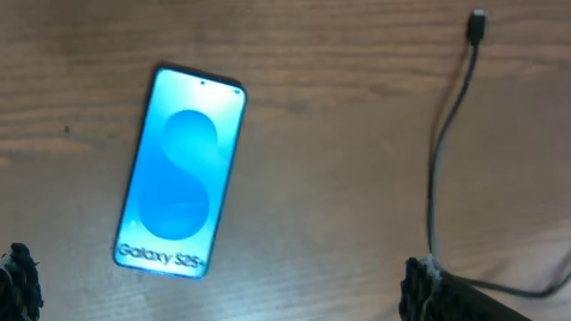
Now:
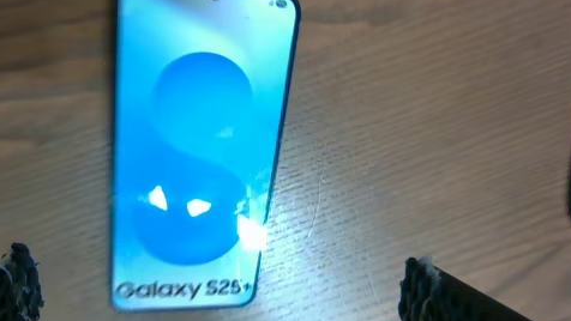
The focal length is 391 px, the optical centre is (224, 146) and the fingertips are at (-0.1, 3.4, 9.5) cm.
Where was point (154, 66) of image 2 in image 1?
[166, 114]
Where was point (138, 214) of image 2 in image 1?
[142, 199]
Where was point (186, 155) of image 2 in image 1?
[177, 167]
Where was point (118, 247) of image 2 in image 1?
[125, 218]
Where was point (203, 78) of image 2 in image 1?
[191, 123]
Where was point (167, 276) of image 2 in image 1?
[151, 244]
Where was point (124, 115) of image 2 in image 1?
[146, 137]
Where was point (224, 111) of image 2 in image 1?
[200, 143]
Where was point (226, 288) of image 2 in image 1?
[188, 261]
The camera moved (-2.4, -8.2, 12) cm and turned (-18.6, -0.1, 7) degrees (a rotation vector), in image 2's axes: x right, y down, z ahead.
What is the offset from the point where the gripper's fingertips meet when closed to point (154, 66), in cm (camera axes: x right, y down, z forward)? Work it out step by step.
In image 1: (166, 114)
Lens distortion: small
Without the rotation = (166, 114) rotated by (18.6, 0.1, -7) degrees = (150, -14)
Disparity in y = -14 − 66 = -80 px
Pixels from centre = -14 − 146 = -160 px
Depth = (focal length × move down − pixels from centre × move ahead) ÷ disparity = (391 × (-8.2) − (-160) × 12) ÷ (-80) = (-3206.2 − (-1920)) ÷ (-80) = -1286.2 ÷ (-80) = 16.1 cm
Right of the camera = (x − centre x) × depth ÷ focal length = (154 − 224) × 16.1 ÷ 391 = -2.9 cm
Down from the camera = (y − centre y) × depth ÷ focal length = (66 − 146) × 16.1 ÷ 391 = -3.3 cm
From the fingertips = (right, down, depth) − fingertips = (-2.9, -3.3, 16.1) − (-0.1, 3.4, 9.5) = (-2.8, -6.7, 6.6) cm
Between the fingers? no
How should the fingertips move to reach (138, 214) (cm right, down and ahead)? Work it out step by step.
In image 1: (142, 199)
Lens distortion: small
Without the rotation = (142, 199) rotated by (18.6, 0.1, -7) degrees = (142, 81)
Disparity in y = 81 − 214 = -133 px
Pixels from centre = 81 − 146 = -65 px
Depth = (focal length × move down − pixels from centre × move ahead) ÷ disparity = (391 × (-8.2) − (-65) × 12) ÷ (-133) = (-3206.2 − (-780)) ÷ (-133) = -2426.2 ÷ (-133) = 18.2 cm
Right of the camera = (x − centre x) × depth ÷ focal length = (138 − 224) × 18.2 ÷ 391 = -4.0 cm
Down from the camera = (y − centre y) × depth ÷ focal length = (214 − 146) × 18.2 ÷ 391 = 3.2 cm
From the fingertips = (right, down, depth) − fingertips = (-4.0, 3.2, 18.2) − (-0.1, 3.4, 9.5) = (-3.9, -0.2, 8.7) cm
Between the fingers? no
